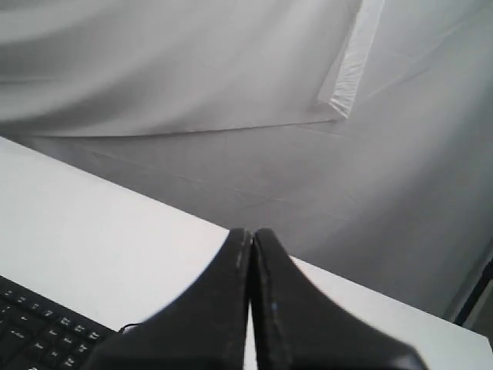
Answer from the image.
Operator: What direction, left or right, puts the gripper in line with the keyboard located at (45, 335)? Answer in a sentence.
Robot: To reach the keyboard located at (45, 335), the hand has to go left.
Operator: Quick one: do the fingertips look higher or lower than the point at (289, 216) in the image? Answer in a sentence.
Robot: The fingertips are lower in the image.
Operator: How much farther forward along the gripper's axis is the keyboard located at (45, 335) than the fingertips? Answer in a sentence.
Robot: The approach-axis offset between the TCP and the keyboard located at (45, 335) is 218 millimeters.
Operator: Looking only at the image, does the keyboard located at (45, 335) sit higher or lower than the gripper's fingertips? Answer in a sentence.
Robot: The keyboard located at (45, 335) is lower in the image.
